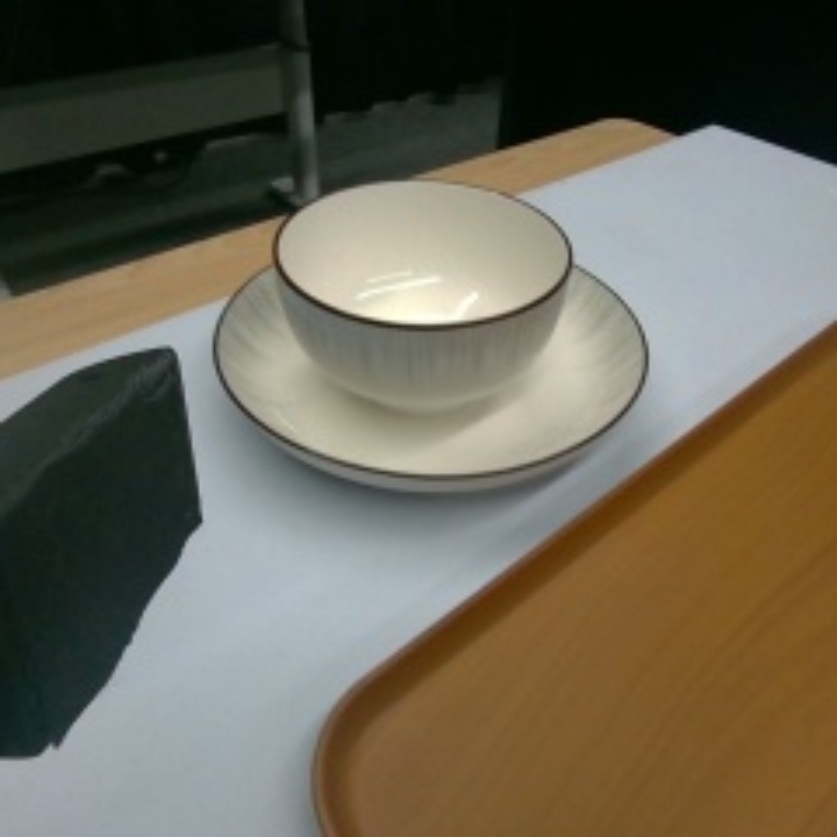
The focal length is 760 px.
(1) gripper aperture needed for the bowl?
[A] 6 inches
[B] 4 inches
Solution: [B]
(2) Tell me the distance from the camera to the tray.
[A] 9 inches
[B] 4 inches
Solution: [A]
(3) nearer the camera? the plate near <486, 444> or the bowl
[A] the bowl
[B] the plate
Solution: [B]
